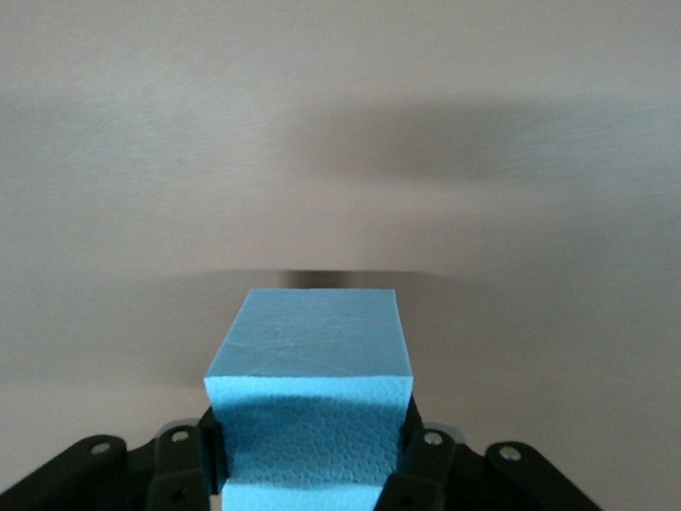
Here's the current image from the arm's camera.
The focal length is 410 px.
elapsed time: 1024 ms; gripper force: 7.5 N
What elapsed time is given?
The elapsed time given is 1024 ms.
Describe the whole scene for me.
A light blue block with a textured, foam-like face sits between two black gripper fingers at the bottom of the view. Behind it is a plain greyish-beige surface with soft, blurry shadows. Nothing else stands out in the scene.
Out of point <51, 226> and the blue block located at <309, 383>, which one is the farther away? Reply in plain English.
When point <51, 226> and the blue block located at <309, 383> are compared by camera distance, the farther is point <51, 226>.
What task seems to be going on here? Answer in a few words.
Gripping a blue block
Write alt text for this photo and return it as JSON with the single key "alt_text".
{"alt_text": "A light blue foam-like block held between two black gripper fingers in front of a plain grey surface"}
